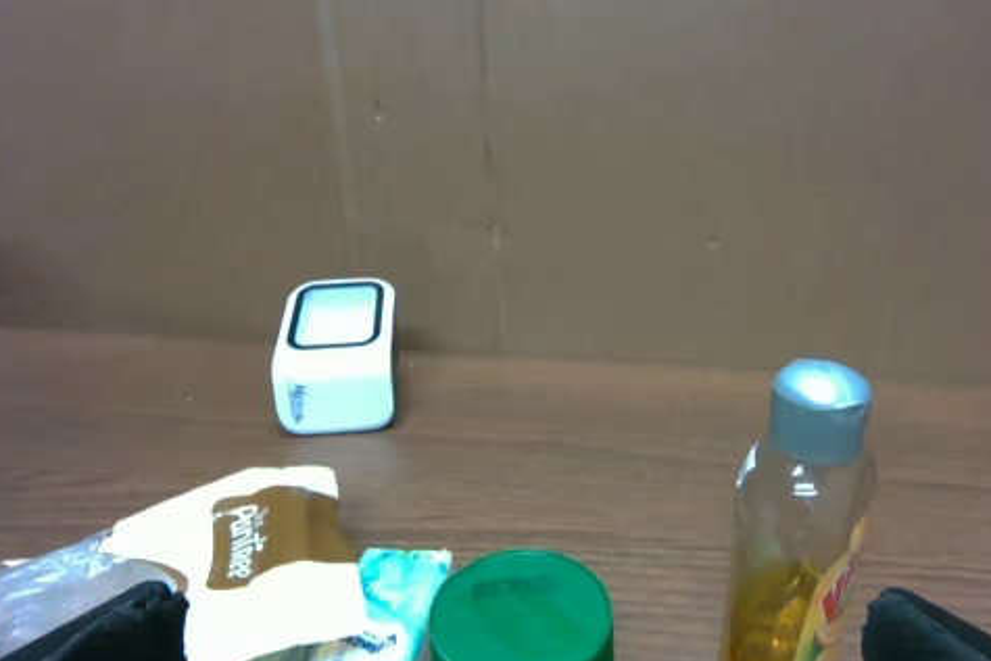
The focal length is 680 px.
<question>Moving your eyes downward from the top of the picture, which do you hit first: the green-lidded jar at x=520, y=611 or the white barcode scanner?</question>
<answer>the white barcode scanner</answer>
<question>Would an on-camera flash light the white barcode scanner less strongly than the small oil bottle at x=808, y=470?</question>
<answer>yes</answer>
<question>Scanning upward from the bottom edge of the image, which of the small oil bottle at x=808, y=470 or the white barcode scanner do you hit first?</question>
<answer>the small oil bottle</answer>
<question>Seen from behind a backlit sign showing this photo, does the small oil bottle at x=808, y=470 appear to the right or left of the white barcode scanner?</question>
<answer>left</answer>
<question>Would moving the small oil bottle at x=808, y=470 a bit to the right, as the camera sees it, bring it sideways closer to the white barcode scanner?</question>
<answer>no</answer>
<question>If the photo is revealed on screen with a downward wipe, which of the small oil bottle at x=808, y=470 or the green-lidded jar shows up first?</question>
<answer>the small oil bottle</answer>
